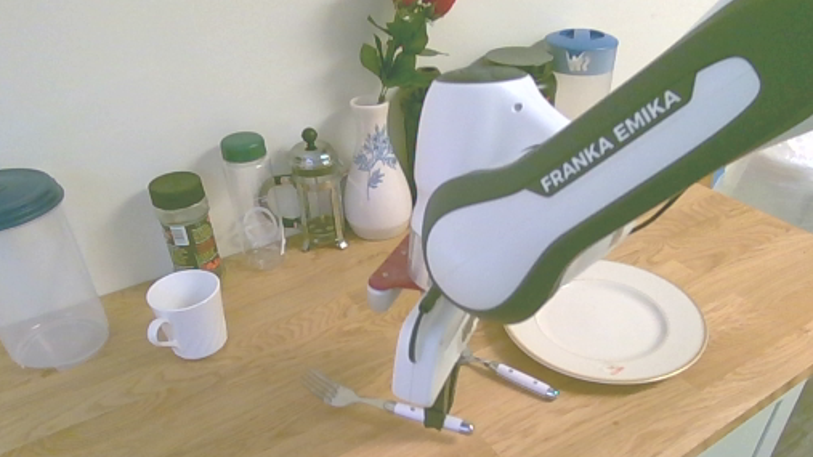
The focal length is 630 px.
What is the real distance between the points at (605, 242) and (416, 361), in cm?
17.4
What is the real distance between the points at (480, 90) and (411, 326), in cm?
17.7
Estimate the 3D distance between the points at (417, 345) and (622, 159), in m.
0.230
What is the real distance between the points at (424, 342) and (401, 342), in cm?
1.9
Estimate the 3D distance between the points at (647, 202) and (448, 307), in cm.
22.5
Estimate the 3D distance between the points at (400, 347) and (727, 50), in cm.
30.8
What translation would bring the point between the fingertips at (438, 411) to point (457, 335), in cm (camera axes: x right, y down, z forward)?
1.6, -8.3, -10.1
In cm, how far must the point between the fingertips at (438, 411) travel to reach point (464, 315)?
13.5
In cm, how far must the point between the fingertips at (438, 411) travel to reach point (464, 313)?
13.7
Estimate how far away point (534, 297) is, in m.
0.373
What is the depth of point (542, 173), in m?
0.339
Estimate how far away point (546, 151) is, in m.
0.337
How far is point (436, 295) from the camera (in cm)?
50.2
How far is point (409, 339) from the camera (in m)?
0.484
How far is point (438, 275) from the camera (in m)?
0.397
